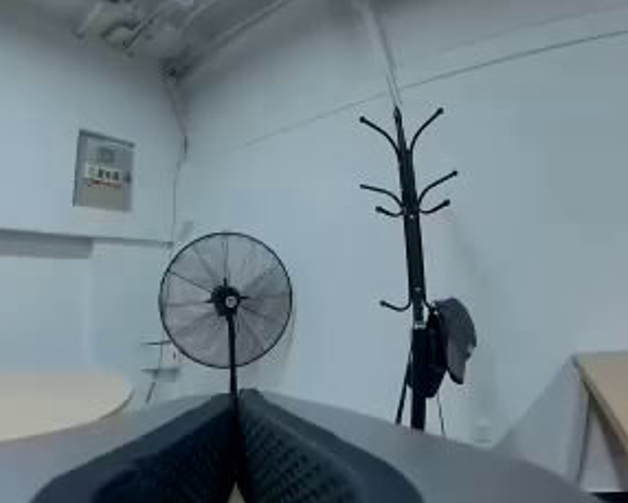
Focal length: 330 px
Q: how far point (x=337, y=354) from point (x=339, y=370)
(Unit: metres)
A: 0.09
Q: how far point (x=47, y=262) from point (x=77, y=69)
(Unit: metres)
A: 1.52
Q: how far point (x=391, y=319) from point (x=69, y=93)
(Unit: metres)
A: 2.68
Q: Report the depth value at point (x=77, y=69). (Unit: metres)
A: 1.91
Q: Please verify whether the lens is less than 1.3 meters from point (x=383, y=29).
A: nope
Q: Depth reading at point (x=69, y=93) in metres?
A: 1.86
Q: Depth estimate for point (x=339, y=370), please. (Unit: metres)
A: 2.01
